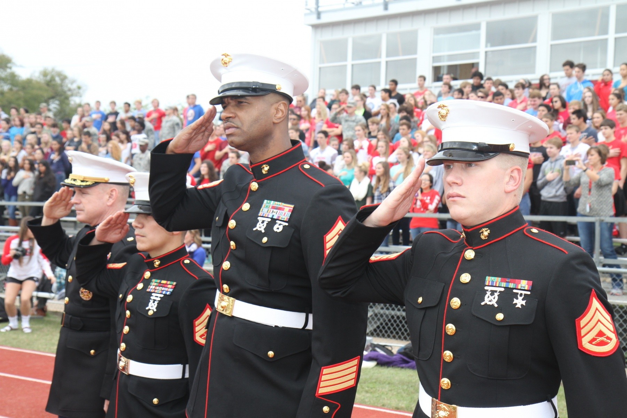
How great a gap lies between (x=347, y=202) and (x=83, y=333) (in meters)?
2.30

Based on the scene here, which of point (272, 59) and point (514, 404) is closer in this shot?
point (514, 404)

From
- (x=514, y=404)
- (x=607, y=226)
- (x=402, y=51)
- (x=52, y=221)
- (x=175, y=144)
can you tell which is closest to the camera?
(x=514, y=404)

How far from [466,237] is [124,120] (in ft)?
44.6

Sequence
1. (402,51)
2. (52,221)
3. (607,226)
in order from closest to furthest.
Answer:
(52,221)
(607,226)
(402,51)

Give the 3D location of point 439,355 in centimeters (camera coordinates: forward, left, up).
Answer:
(215, -41, -48)

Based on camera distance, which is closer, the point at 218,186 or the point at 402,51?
the point at 218,186

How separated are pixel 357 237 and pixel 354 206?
41cm

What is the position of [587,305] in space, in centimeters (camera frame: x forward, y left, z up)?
(194, -80, -28)

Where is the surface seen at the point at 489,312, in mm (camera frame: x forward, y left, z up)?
(2068, -550, -324)

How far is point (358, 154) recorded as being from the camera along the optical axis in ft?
35.1

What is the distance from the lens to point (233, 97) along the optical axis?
9.20 feet

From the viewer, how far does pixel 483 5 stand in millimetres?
16625

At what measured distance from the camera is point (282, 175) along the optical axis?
2891 mm

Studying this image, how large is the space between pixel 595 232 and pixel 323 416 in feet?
17.5

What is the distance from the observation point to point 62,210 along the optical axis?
4.52 metres

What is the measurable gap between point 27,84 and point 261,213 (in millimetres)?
49838

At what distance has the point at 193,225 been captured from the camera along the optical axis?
3.20 meters

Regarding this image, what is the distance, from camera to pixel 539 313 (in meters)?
2.01

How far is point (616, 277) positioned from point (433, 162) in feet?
18.6

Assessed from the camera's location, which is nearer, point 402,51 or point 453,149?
point 453,149

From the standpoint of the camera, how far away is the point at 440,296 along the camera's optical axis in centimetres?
220

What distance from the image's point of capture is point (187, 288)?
355 cm
